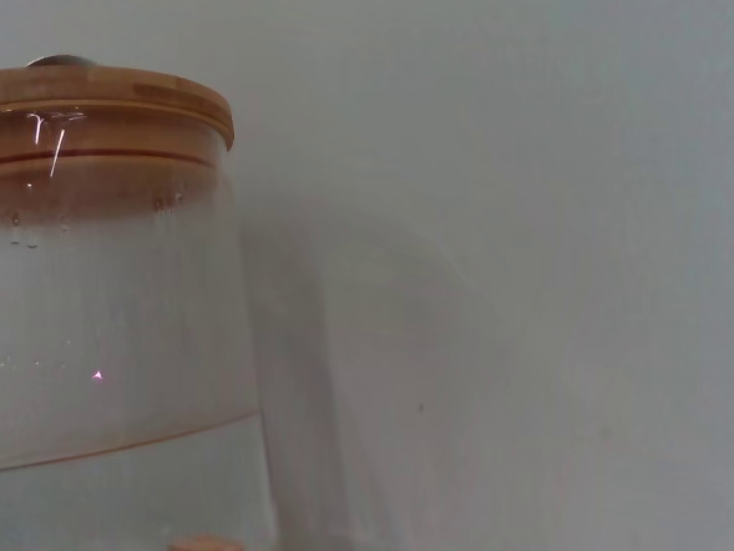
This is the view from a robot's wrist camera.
Distance of the spot at (29,394) from camera < 20 centimeters?
no
Okay, the spot at (47,441) versus the spot at (634,25): which one's closer to the camera?
the spot at (47,441)
Let me know the depth of the spot at (668,170).
37.5 centimeters
depth of the spot at (340,367)
42.5 centimeters
How far would I have to move to get from the spot at (668,170) to the spot at (598,327) in a straight line?
8.5 centimeters
